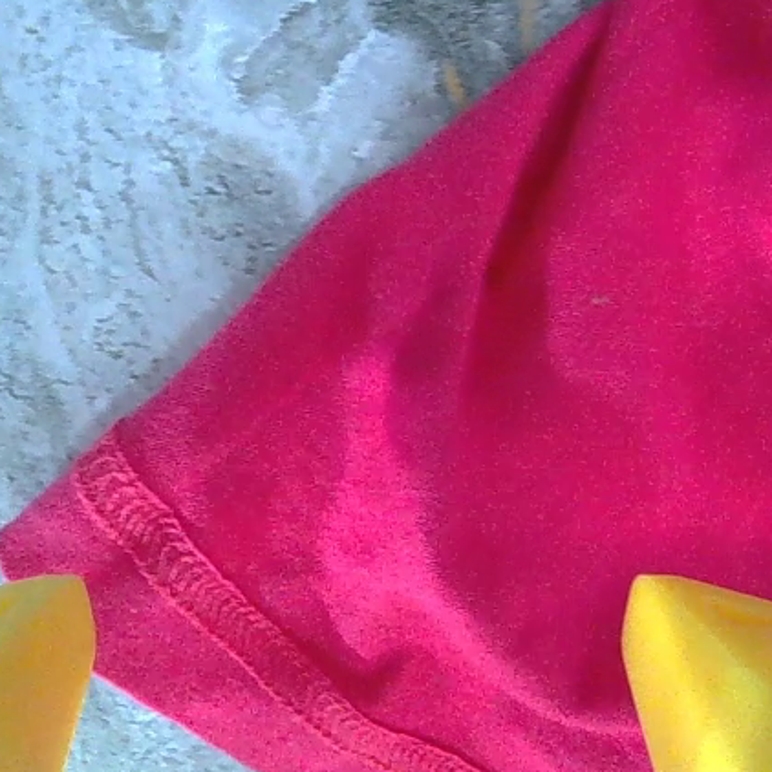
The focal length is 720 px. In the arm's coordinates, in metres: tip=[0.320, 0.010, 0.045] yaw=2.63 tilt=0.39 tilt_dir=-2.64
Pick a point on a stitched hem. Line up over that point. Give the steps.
Stitched hem: at (213, 611)
Where the gripper would land: (321, 537)
Error right in the picture ≈ -0.018 m
Error up in the picture ≈ -0.011 m
Picture right, in the arm's axes = (cos(yaw), sin(yaw)) = (cos(2.63), sin(2.63)) = (-0.872, 0.490)
Picture up, in the arm's axes = (-sin(yaw), cos(yaw)) = (-0.490, -0.872)
Move = error right × picture right + error up × picture up = -0.018 × (-0.872, 0.490) + (-0.011) × (-0.490, -0.872) = (0.021, 0.001) m
Goal = tip + move = (0.320, 0.010) + (0.021, 0.001) = (0.341, 0.011) m
Distance to move = √(0.021² + 0.001²) = 0.021 m
Lined up already (within 0.02 m)? 0.021 ≥ 0.02, so no
